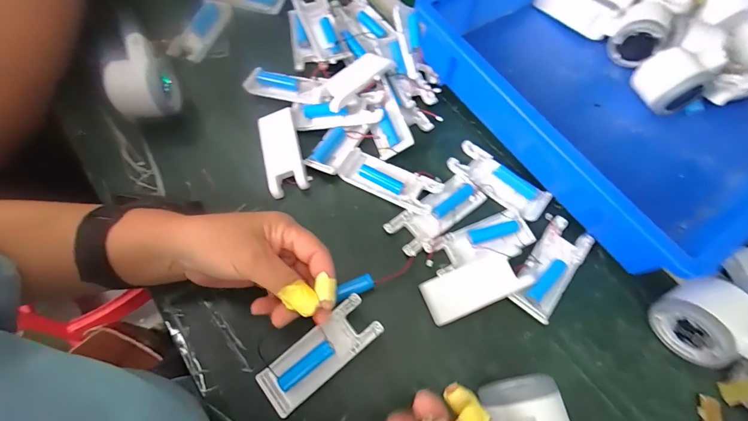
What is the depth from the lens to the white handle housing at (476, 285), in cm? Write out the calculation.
Edges: (433, 321), (532, 277)
Physical size across the view ≈ 10.1 cm
Apparent size = √((532 − 433)² + (321 − 277)²) = 108 px
Focal length ≈ 350 px
Distance = focal length × physical size / apparent size = 350 × 10.1 / 108 = 32.7 cm
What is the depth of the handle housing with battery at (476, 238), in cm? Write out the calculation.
Edges: (436, 272), (533, 234)
Physical size across the view ≈ 10.3 cm
Apparent size = √((533 − 436)² + (272 − 234)²) = 104 px
Distance = focal length × physical size / apparent size = 350 × 10.3 / 104 = 34.7 cm
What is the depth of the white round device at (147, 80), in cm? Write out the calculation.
Edges: (138, 32), (138, 118)
Physical size across the view ≈ 9.6 cm
Apparent size = 118 − 32 = 86 px
Distance = focal length × physical size / apparent size = 350 × 9.6 / 86 = 39.1 cm
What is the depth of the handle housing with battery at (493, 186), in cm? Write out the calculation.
Edges: (450, 157), (540, 216)
Physical size across the view ≈ 11.5 cm
Apparent size = √((540 − 450)² + (216 − 157)²) = 108 px
Distance = focal length × physical size / apparent size = 350 × 11.5 / 108 = 37.3 cm
